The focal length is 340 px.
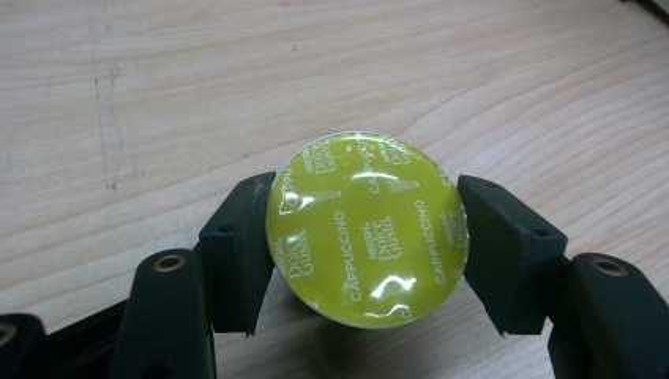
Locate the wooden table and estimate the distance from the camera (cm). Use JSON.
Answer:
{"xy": [237, 95], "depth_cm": 16.5}

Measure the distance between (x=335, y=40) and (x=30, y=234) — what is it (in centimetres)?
16.1

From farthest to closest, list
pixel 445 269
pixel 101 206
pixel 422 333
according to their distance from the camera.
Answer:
pixel 101 206
pixel 422 333
pixel 445 269

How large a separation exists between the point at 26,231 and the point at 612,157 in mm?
244

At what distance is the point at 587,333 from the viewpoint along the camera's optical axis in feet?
0.182

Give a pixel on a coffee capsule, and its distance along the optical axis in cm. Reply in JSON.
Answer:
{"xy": [366, 228], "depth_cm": 8.0}

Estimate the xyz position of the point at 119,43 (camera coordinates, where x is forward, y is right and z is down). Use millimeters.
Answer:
(182, -116, -79)

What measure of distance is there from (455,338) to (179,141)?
136 millimetres

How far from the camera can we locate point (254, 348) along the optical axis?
0.371ft

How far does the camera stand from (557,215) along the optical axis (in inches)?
5.38

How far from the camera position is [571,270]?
65mm

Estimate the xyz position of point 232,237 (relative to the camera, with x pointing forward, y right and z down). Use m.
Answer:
(0.068, -0.020, 0.009)

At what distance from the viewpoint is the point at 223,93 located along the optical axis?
165mm

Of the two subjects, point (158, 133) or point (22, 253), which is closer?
point (22, 253)

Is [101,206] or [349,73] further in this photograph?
[349,73]

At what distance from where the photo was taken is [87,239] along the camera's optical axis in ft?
0.423

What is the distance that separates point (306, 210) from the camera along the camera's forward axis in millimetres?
82

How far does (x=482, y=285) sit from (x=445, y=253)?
1.4 centimetres

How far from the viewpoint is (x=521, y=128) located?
0.157 meters
